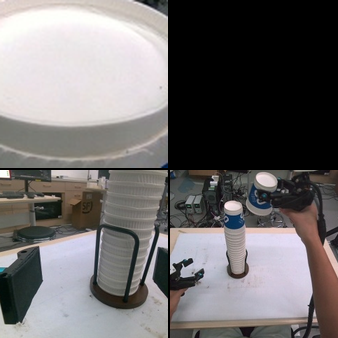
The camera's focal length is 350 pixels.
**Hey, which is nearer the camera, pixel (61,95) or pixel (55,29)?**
pixel (61,95)

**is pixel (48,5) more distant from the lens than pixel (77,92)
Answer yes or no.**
yes

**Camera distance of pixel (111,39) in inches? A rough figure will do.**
4 inches

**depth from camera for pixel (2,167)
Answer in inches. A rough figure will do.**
3 inches

